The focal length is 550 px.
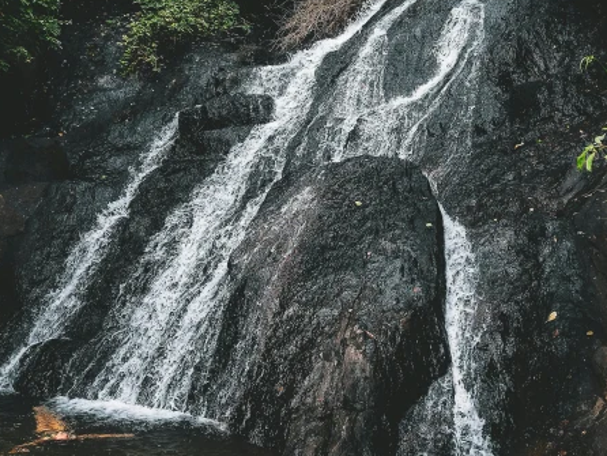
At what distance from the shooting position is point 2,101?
398 inches

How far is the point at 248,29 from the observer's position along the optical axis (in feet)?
39.1

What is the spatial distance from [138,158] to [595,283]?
7496 millimetres

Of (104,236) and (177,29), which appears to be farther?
(177,29)

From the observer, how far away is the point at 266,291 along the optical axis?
20.8 ft

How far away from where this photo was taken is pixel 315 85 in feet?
32.8

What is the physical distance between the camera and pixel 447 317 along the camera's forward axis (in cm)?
584

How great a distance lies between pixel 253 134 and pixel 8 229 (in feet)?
13.4

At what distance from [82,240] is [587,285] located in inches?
274

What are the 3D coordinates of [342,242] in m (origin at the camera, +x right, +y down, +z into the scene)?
(0.45, 0.16, 6.31)

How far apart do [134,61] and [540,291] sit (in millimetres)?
9012

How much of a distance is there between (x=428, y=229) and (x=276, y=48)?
6.95 meters

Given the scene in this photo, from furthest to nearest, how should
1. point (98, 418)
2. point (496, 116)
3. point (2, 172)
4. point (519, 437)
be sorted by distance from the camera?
point (2, 172) → point (496, 116) → point (98, 418) → point (519, 437)

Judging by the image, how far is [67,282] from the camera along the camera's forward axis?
8.20 meters

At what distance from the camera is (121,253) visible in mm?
8247

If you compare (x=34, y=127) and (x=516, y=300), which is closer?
(x=516, y=300)

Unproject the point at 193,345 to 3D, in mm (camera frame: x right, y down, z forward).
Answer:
(-1305, 1376, 6765)

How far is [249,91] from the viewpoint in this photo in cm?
1025

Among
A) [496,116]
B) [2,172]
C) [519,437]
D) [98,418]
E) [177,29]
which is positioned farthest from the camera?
[177,29]

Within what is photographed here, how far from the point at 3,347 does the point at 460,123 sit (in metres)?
7.02

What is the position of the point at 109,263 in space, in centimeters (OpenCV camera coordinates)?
(-285, 49, 823)

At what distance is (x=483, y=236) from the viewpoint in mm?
6253

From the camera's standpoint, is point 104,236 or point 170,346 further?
point 104,236
